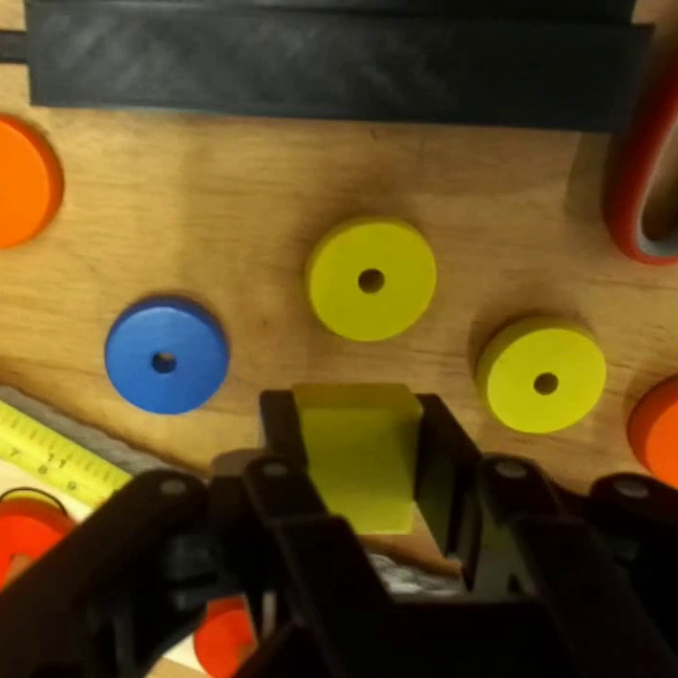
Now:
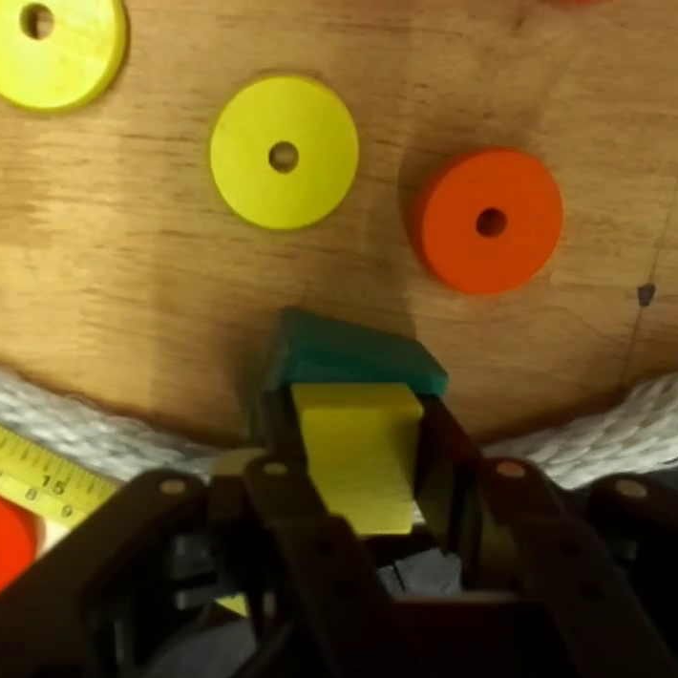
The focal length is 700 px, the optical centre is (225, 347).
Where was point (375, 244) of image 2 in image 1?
[598, 437]
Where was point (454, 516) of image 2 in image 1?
on the gripper
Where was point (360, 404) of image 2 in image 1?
moved
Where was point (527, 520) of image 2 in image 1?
on the gripper
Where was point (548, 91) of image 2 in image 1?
out of view
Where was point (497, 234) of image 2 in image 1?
out of view
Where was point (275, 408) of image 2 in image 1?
on the gripper
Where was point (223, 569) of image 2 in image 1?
on the gripper
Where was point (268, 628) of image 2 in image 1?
on the gripper
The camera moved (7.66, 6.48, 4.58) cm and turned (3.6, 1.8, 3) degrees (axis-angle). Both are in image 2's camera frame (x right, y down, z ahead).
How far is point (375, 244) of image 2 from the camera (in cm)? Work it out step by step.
In image 1: (598, 437)
Lens distortion: small
Corrected for the turn = (598, 437) rotated by (-3.6, -1.8, -3) degrees = (579, 461)
Disparity in y = 461 - 244 = 217 px
Pixels from centre = 461 - 347 = 114 px
Depth = (focal length * move down - pixels from centre * move ahead) / disparity = (700 * 6.48 - 114 * 4.58) / 217 = (4536 - 522.12) / 217 = 4013.88 / 217 = 18.5 cm
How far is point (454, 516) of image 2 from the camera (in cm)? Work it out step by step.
In image 1: it moves with the camera, so can't triangulate
Depth by eye: about 13.9 cm
